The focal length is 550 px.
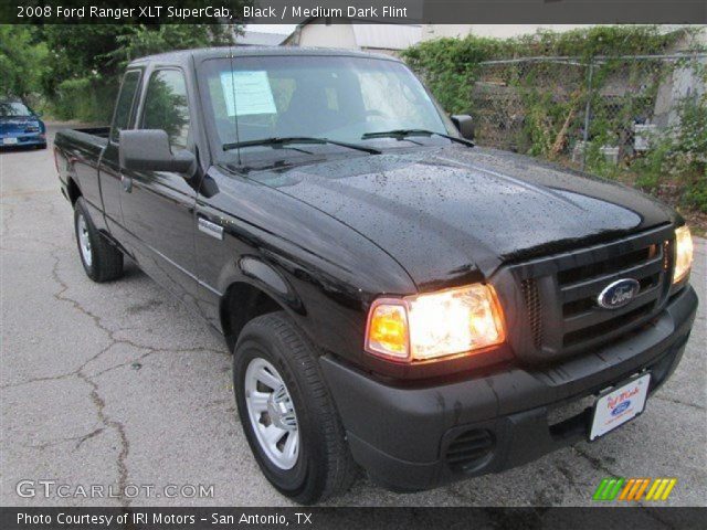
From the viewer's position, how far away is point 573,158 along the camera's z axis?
7.70 meters

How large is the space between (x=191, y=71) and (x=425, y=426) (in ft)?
7.35

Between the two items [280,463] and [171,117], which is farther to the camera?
[171,117]

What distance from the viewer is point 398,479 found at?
5.72ft

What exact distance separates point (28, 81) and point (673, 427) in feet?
79.7

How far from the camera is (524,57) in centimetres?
851

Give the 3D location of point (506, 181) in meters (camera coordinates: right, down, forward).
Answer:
(0.65, -0.35, 2.31)

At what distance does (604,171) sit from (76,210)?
628 cm

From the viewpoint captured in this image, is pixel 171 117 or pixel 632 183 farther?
pixel 632 183

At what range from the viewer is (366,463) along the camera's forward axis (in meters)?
1.80

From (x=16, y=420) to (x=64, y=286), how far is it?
2.23m

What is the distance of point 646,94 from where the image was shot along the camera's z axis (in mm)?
6895

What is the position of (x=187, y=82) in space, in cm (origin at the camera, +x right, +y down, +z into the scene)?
(-88, -97, 289)

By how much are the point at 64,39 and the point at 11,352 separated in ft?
75.0

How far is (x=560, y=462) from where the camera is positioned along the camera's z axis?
8.29 ft

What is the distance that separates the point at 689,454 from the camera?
258 cm

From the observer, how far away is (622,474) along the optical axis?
2.45m

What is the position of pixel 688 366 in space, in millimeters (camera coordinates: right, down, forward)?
(2071, 624, 3369)

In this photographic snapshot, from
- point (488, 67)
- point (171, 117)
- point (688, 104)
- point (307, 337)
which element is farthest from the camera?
point (488, 67)

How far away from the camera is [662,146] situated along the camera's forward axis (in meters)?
6.61

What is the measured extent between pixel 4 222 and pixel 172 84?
5.55 meters

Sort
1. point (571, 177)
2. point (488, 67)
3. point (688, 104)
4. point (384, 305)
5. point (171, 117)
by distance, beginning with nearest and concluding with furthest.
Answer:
point (384, 305) < point (571, 177) < point (171, 117) < point (688, 104) < point (488, 67)

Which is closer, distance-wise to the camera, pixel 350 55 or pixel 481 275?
pixel 481 275
